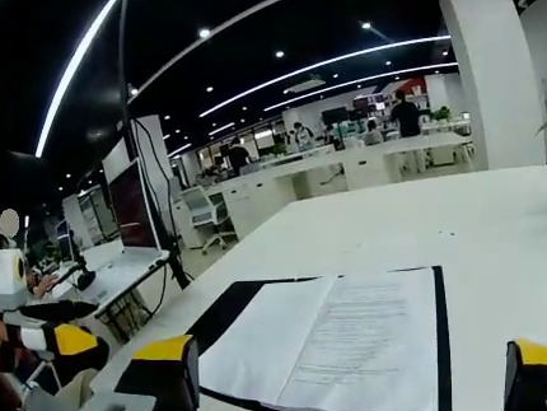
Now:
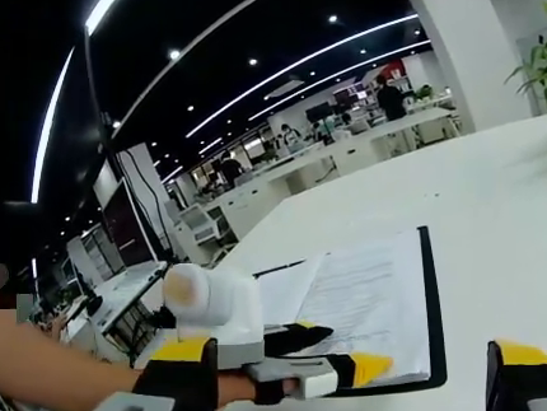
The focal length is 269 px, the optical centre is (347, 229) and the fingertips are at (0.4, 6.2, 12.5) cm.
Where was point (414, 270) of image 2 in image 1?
[426, 311]
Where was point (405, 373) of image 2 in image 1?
out of view
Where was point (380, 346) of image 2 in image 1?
[390, 384]
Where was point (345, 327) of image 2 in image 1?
[355, 359]
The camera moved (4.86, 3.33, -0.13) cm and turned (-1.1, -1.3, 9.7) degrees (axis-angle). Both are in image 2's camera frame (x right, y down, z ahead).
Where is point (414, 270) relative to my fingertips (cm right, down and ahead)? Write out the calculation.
Same point in image 1: (426, 311)
Lens distortion: too large to triangulate
Depth by eye ~ 36.2 cm
Right of the camera ~ 9.3 cm
Down from the camera ~ 5.7 cm
Offset = (right, down, depth) - fingertips = (9.3, 5.7, 36.2) - (0.4, 6.2, 12.5) = (8.9, -0.5, 23.7) cm
Between the fingers? no
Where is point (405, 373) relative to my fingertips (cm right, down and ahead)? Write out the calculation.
Same point in image 1: out of view, so can't triangulate
Depth by eye ~ 21.9 cm
Right of the camera ~ 5.4 cm
Down from the camera ~ 13.3 cm
Offset = (right, down, depth) - fingertips = (5.4, 13.3, 21.9) - (0.4, 6.2, 12.5) = (5.0, 7.1, 9.4) cm
Between the fingers? no
